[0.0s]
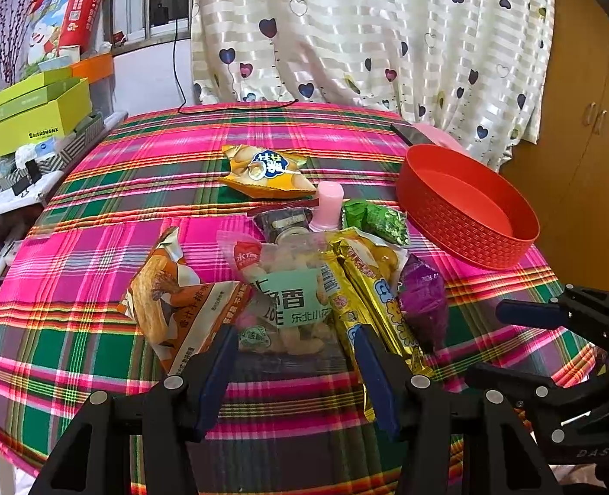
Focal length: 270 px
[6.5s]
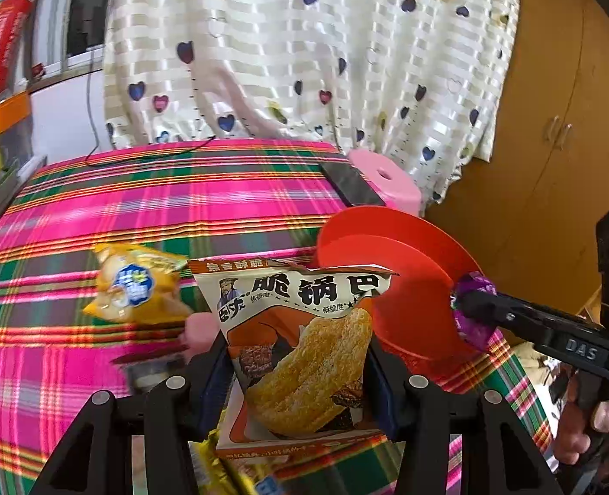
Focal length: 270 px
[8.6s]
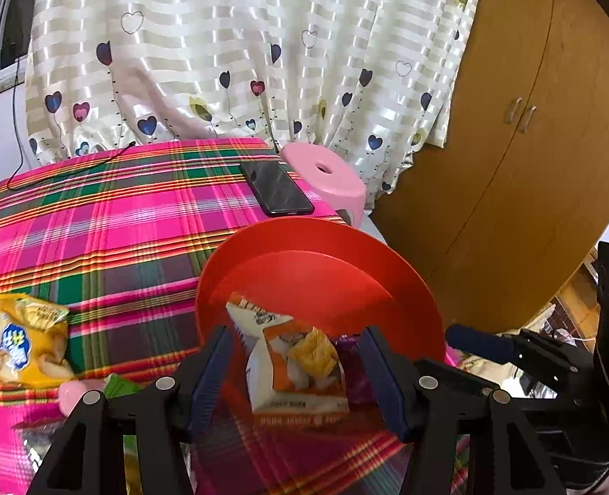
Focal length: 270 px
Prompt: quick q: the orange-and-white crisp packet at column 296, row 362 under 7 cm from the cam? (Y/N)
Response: N.

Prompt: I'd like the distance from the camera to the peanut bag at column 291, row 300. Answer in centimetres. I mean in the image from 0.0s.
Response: 15.0 cm.

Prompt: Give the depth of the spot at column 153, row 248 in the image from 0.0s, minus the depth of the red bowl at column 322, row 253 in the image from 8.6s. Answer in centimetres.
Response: -15.2 cm.

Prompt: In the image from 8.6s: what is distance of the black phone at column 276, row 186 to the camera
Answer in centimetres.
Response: 41.1 cm.

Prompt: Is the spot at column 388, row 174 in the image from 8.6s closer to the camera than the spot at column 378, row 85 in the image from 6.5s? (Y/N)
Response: N.

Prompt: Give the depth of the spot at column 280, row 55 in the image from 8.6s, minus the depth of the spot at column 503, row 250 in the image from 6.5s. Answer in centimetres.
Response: -20.7 cm.

